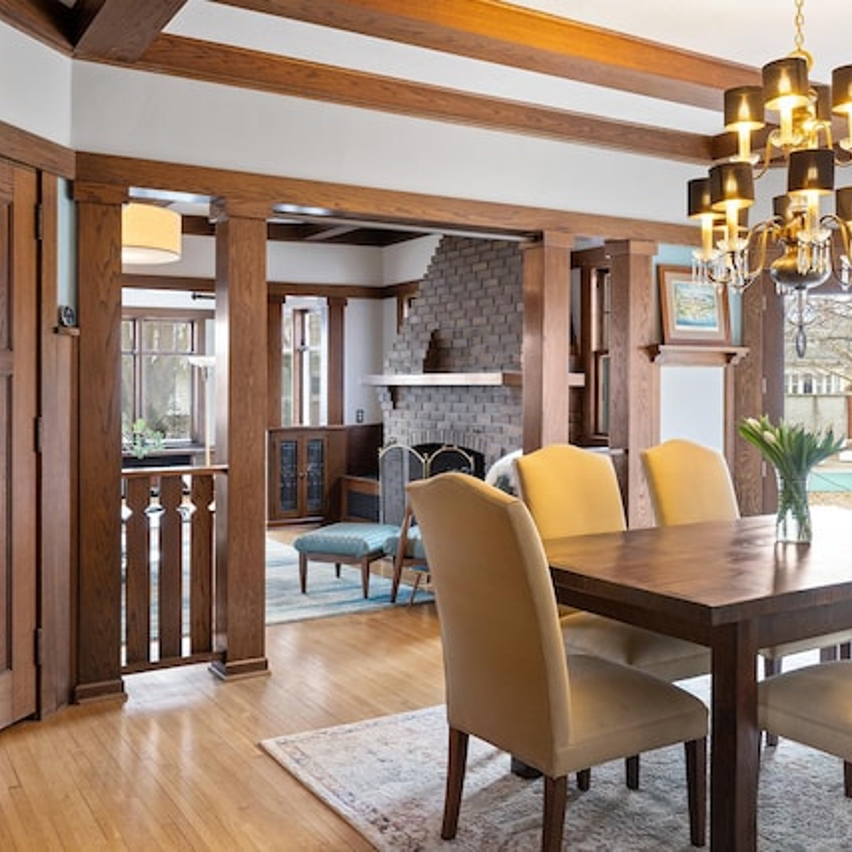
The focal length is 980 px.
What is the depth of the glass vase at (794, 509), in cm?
317.6
